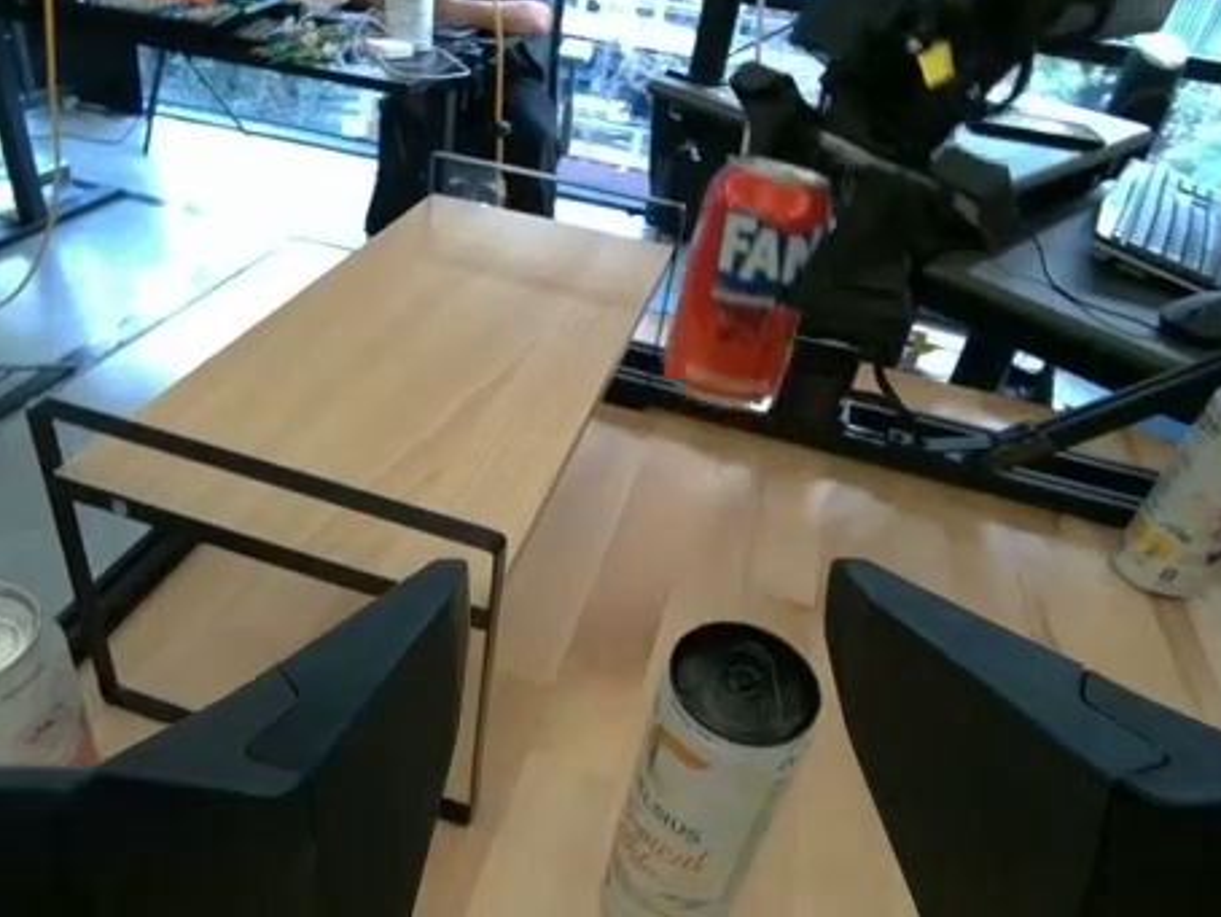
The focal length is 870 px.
What depth does the camera see the red soda can at? Roughly is fine. Tell me briefly.
Answer: Roughly 437 mm from the viewpoint.
Can you estimate how wide the red soda can actually is? Roughly is fine. Tell me briefly.
Answer: About 53 mm.
Give the true size of the red soda can along its longest axis. Roughly is fine. Tell me briefly.
Answer: Probably 125 mm.
